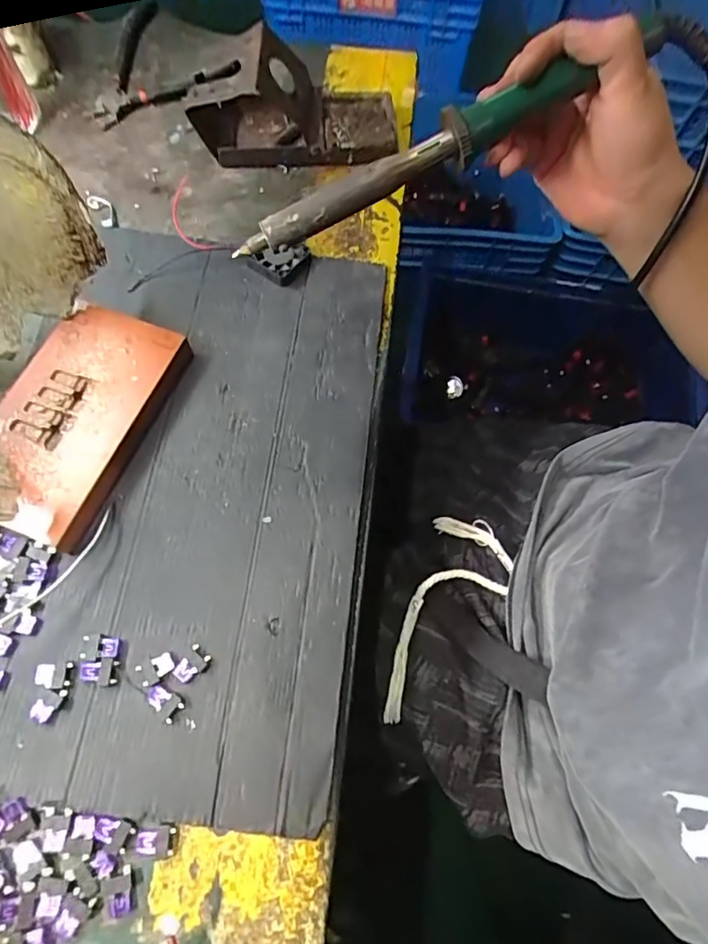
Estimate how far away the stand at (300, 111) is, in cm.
45.8
